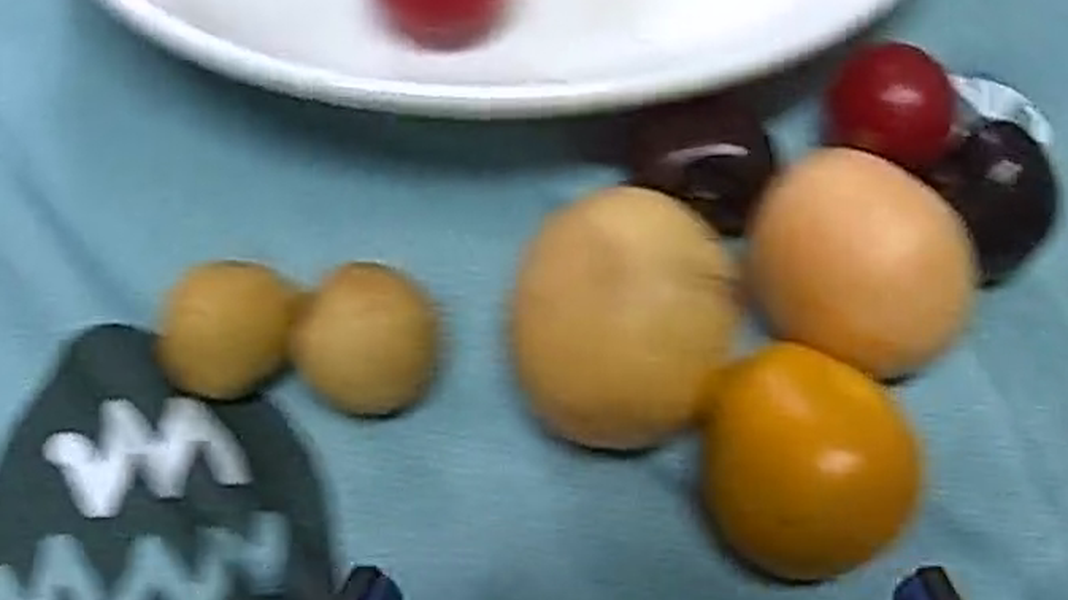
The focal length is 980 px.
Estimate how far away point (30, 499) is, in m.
0.160
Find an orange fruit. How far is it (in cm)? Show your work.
Location: (814, 465)
Edge pixels: (752, 356), (856, 565)
Size in the image = √((856 - 752)² + (565 - 356)²) = 233 px
Physical size ≈ 4.0 cm
Distance from the camera = focal length · physical size / size in the image = 980 · 4.0 / 233 = 16.8 cm
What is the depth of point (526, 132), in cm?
20.9
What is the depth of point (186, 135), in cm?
19.7
